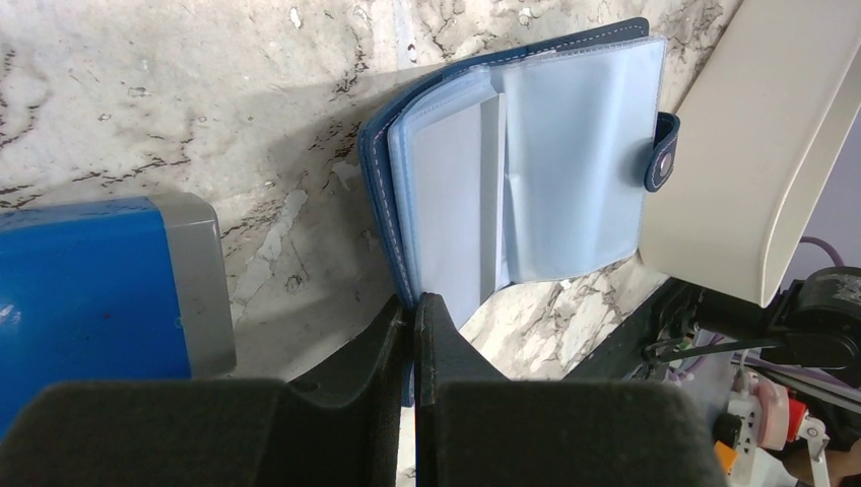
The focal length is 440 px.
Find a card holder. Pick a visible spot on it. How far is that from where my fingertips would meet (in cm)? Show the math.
Where the fingertips would meet: at (413, 303), depth ≈ 14.9 cm
Card holder: at (515, 149), depth ≈ 16.5 cm
Forward = object depth - fingertip depth = 16.5 - 14.9 = 1.6 cm
Right of the fingertips ≈ 3.7 cm
Down from the fingertips ≈ -5.6 cm
Straight-line distance = √(forward² + right² + down²) = √(1.6² + 3.7² + (-5.6)²) = 6.9 cm
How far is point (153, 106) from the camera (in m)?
0.099
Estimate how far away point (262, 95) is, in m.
0.115
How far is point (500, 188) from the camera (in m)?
0.166
